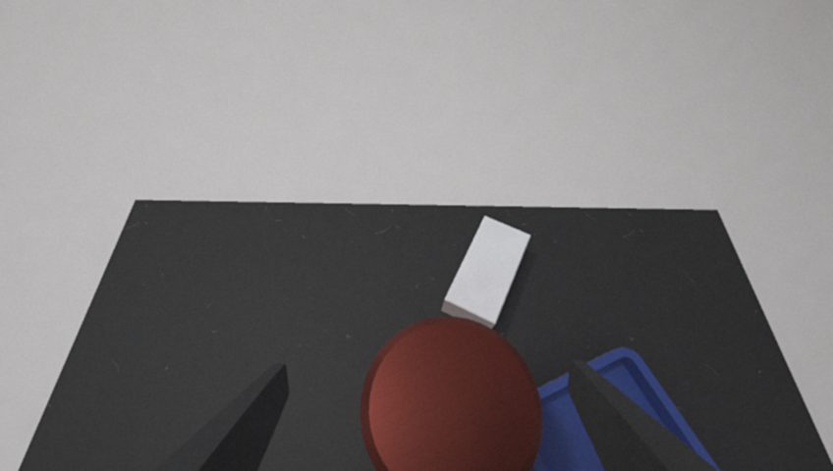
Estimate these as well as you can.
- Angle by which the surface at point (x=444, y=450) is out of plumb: 90 degrees
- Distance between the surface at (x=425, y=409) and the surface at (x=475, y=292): 12.1 cm
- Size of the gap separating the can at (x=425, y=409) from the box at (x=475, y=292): 3.1 cm
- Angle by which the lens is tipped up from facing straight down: 29 degrees
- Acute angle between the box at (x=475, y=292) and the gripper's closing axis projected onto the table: 63 degrees
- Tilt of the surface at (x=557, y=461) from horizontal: 0 degrees
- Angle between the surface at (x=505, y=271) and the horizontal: 0 degrees
